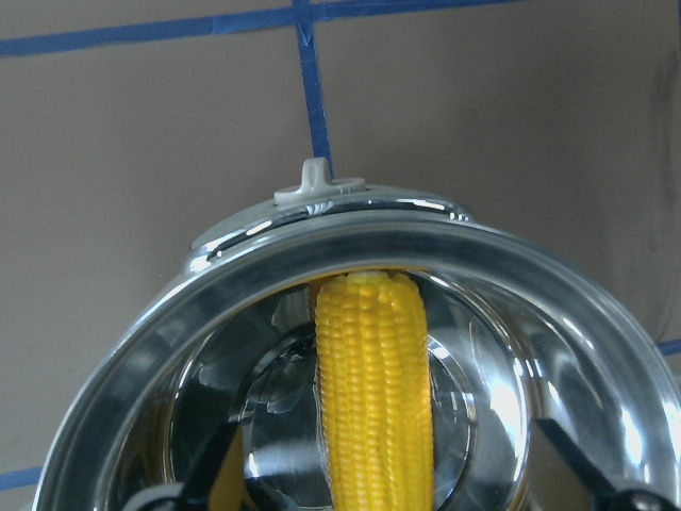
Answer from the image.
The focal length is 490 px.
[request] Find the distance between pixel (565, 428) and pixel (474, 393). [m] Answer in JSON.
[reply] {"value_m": 0.048}
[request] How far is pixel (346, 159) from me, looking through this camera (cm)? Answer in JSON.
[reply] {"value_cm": 29.0}
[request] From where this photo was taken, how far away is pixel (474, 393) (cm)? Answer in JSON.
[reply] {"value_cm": 26.2}
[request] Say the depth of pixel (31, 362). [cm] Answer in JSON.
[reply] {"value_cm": 28.0}
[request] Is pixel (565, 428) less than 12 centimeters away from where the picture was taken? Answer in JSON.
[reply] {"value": false}
